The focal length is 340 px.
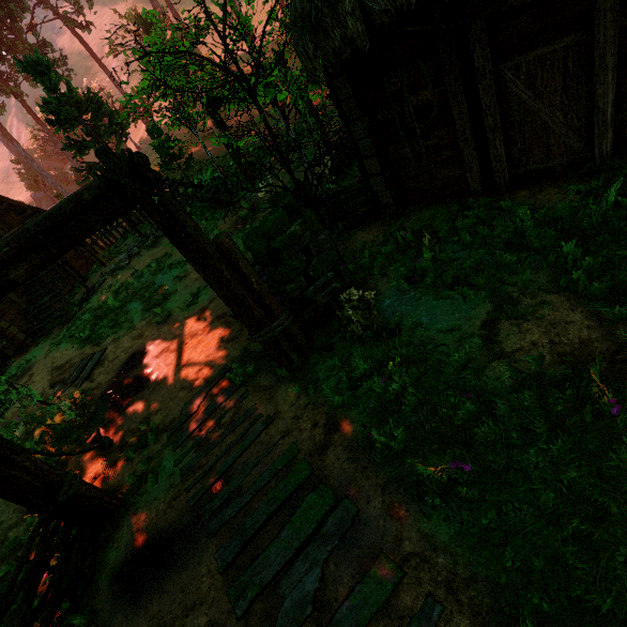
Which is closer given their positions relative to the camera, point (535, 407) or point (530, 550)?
point (530, 550)

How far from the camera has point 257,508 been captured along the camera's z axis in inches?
159

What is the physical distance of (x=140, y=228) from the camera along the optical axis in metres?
20.0

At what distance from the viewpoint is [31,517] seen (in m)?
6.18

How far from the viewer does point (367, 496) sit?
358cm

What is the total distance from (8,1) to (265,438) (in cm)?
4583

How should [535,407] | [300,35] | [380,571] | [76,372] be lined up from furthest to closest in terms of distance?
[76,372] → [300,35] → [535,407] → [380,571]

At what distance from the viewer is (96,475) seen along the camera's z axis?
6150 millimetres

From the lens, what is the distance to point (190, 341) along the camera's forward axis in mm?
7904

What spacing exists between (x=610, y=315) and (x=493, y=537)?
2568 millimetres

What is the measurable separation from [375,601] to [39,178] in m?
61.3

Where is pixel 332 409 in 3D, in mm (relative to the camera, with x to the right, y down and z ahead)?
(244, 1247, 4443)

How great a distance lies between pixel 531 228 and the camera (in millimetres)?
4986

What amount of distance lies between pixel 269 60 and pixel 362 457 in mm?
13386

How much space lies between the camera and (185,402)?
20.7ft

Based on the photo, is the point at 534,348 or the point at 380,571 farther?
the point at 534,348

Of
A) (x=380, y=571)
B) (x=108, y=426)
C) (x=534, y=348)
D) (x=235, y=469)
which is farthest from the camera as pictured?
(x=108, y=426)

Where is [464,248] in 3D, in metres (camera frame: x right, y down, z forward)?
(2.39, -1.02, 5.38)

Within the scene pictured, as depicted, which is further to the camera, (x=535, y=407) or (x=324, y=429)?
(x=324, y=429)

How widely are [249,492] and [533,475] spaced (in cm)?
314

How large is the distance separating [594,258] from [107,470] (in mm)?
8024

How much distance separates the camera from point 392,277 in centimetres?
596

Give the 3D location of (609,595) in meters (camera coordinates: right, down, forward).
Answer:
(1.98, 1.89, 2.26)
